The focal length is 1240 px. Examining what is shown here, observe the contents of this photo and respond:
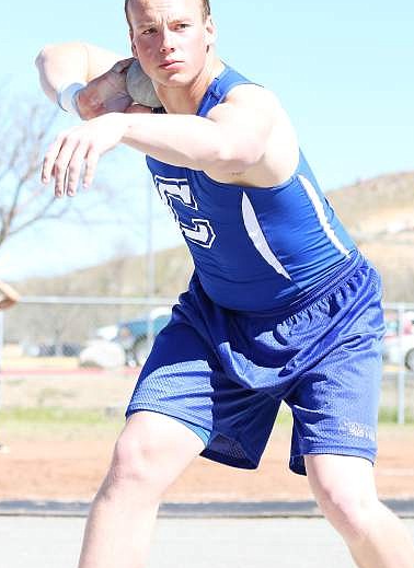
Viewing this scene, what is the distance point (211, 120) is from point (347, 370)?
984 millimetres

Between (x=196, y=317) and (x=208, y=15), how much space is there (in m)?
0.95

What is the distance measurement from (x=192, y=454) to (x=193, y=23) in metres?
1.25

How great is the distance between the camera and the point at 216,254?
3.66m

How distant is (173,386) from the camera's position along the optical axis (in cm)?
370

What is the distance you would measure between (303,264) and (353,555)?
87 cm

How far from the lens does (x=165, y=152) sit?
9.60 feet

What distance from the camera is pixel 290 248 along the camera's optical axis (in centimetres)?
365

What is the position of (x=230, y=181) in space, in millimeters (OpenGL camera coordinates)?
(65, 283, -3401)

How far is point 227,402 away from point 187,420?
0.19m

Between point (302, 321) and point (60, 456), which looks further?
point (60, 456)

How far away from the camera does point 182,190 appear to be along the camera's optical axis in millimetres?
3552

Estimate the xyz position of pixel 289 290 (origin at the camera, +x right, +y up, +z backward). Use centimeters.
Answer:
(25, -2, -372)

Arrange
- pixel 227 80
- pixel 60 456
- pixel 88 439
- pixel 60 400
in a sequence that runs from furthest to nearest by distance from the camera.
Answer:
1. pixel 60 400
2. pixel 88 439
3. pixel 60 456
4. pixel 227 80

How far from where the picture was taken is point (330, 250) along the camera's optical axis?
149 inches

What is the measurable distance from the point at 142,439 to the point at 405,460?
9.15 meters

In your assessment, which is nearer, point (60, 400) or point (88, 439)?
point (88, 439)

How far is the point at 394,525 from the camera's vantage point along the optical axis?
3.57 m

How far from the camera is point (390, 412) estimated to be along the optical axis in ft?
59.7

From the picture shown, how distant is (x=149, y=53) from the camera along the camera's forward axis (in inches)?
132

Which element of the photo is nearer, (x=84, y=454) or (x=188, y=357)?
(x=188, y=357)

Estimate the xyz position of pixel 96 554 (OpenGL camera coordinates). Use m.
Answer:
(-0.31, -0.75, -3.46)

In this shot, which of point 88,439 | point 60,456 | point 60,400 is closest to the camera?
point 60,456
